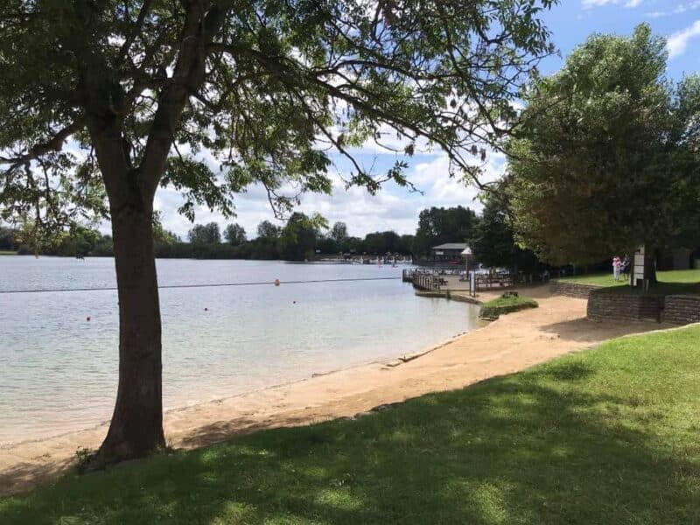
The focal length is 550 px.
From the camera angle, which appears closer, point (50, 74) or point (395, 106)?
point (50, 74)

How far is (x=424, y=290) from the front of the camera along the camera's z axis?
1897 inches

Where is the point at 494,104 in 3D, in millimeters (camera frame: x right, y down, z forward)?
(1883, -2053, 7156)

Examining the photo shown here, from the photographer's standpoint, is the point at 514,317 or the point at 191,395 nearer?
the point at 191,395

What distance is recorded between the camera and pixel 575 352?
9789mm

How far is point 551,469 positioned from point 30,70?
6.04 meters

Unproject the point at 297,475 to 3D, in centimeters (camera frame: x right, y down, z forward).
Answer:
(-40, 162, 418)

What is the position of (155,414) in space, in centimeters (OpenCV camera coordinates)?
(-233, 182, 658)

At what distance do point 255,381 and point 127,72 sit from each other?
9.47 m

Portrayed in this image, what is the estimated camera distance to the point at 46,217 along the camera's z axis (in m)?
10.0

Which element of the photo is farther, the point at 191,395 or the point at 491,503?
the point at 191,395

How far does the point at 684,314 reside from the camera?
45.1 ft

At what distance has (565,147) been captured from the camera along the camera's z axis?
13.9 m

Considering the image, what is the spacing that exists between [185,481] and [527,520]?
2.57 m

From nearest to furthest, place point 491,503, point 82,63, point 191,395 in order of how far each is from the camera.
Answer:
point 491,503 → point 82,63 → point 191,395

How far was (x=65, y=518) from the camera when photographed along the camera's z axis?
12.2 feet

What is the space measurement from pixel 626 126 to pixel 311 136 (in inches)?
414

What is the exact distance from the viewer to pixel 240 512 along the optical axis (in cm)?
351

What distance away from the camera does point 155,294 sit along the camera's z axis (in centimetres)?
655

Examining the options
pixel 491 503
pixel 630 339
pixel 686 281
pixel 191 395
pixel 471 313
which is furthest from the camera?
pixel 471 313

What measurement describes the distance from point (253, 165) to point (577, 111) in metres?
8.88

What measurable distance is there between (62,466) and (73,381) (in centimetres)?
835

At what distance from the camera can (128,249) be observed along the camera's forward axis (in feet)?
21.0
